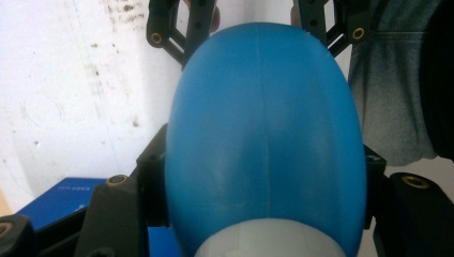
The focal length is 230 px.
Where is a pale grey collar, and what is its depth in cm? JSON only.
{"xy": [268, 241], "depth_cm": 5.6}
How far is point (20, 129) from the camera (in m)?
0.318
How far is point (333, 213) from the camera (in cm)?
6.4
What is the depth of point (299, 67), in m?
0.071
